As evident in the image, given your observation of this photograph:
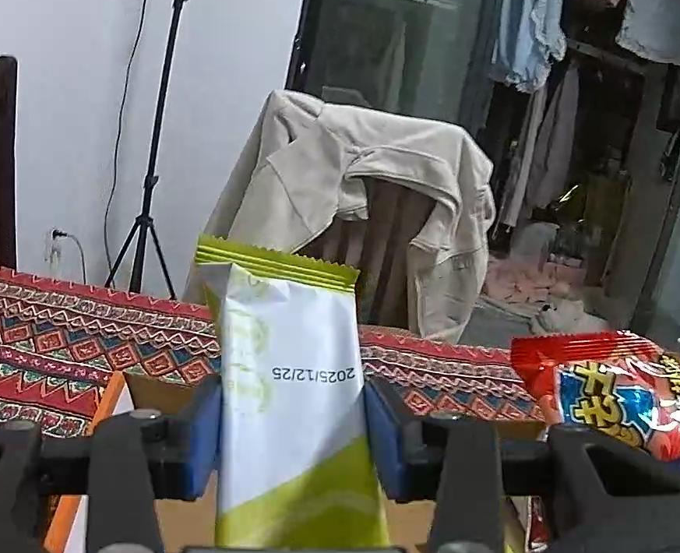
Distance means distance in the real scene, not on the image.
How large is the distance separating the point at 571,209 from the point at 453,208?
3022mm

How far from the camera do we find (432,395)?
1.905 ft

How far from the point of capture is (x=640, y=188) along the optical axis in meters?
3.52

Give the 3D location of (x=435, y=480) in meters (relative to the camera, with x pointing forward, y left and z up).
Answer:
(0.104, -0.018, -0.038)

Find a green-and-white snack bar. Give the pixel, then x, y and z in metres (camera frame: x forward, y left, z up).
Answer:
(283,351), at (0.151, 0.015, -0.020)

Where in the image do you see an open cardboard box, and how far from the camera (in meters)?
(147, 394), 0.376 meters

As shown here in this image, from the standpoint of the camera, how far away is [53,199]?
135.7 centimetres

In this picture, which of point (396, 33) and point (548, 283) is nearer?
point (396, 33)

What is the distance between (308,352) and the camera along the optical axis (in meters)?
0.15

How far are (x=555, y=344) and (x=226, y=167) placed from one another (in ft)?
5.53

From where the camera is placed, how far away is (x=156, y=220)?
1797 mm

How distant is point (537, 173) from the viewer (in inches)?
127.49

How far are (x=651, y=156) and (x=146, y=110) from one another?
3231mm

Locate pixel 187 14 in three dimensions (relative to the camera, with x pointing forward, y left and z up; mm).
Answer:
(1593, 454, 791)

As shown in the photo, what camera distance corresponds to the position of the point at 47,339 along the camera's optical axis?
1.647 feet

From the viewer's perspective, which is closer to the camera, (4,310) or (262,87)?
(4,310)

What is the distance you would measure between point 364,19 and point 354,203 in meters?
1.04

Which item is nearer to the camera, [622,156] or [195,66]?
[195,66]

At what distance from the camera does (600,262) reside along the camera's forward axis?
3799mm
